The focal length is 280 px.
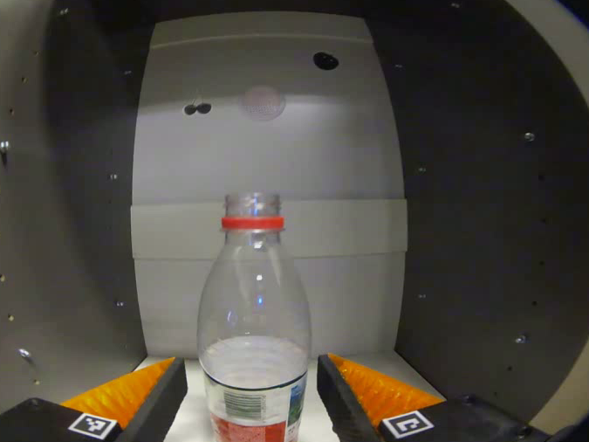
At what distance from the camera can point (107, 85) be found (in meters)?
0.235

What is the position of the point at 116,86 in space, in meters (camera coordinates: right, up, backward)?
(-0.212, 0.194, -0.257)

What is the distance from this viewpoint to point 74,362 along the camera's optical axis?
163mm

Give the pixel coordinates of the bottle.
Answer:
(255, 329)

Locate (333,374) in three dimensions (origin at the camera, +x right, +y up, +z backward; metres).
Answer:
(0.024, -0.090, -0.126)

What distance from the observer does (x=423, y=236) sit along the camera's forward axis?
31.6 cm

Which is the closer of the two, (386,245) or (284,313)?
(284,313)

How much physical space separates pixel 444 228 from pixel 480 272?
77 mm

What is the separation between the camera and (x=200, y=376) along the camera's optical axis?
0.296 m

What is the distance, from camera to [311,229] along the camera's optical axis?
0.335 m

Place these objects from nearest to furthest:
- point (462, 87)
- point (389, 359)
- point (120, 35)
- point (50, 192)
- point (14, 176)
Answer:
point (14, 176), point (50, 192), point (462, 87), point (120, 35), point (389, 359)

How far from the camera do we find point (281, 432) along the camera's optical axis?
0.126 metres

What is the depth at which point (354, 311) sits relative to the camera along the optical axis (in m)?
0.346

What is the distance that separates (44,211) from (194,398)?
0.273 metres

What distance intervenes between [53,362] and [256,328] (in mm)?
189

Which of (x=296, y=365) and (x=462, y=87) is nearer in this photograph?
(x=296, y=365)

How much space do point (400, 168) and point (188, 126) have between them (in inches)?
11.54

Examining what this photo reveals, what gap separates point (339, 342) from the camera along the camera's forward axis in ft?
1.133
